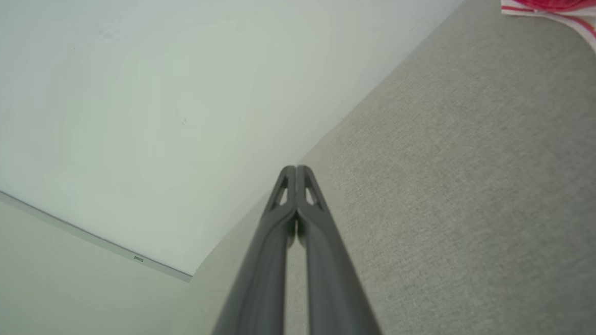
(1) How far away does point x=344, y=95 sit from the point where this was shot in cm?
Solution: 60.3 centimetres.
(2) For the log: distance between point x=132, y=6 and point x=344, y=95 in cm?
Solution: 51.0 centimetres.
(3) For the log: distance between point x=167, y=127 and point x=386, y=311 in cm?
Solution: 68.2 centimetres.
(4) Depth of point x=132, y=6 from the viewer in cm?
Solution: 50.1 centimetres.
